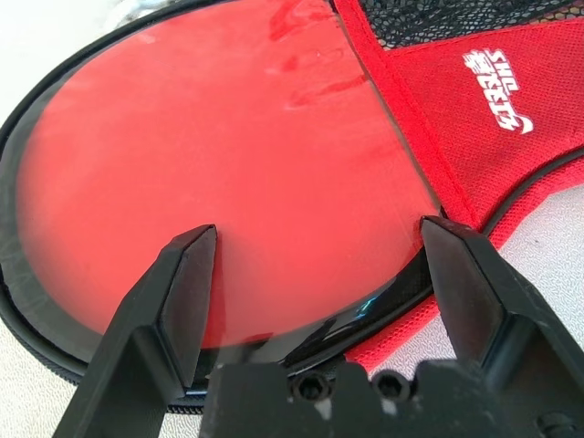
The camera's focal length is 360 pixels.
The estimated distance from the spot at pixel 96,256 to the white logo at 498,89 is 17.6 cm.
Between the white logo at 498,89 and the spot at pixel 56,30, the one that lies farther from the camera is the spot at pixel 56,30.
The distance from the camera to the ping-pong paddle at 218,155 is 14.8 cm.
The camera sees the spot at pixel 73,308 at a depth of 12.3 cm.
